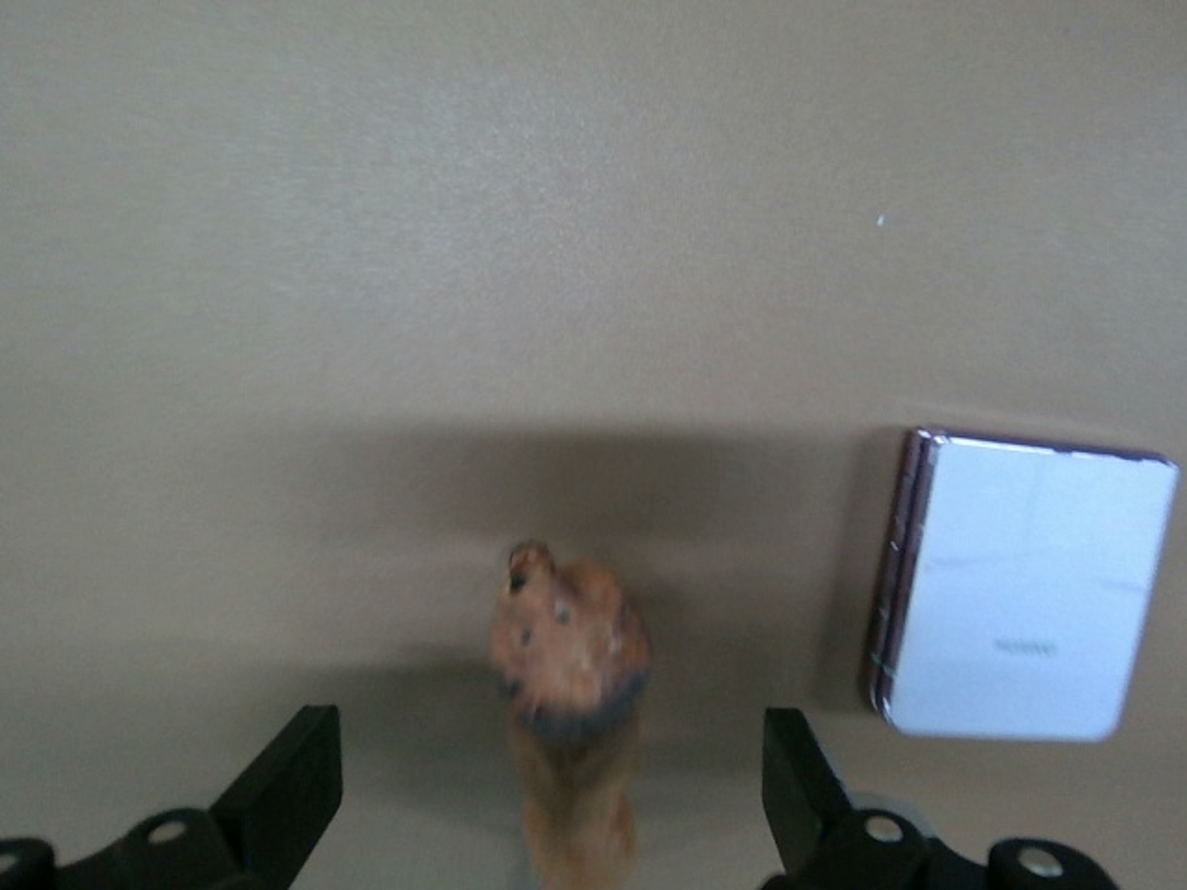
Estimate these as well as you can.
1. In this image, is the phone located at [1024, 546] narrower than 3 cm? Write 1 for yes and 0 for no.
0
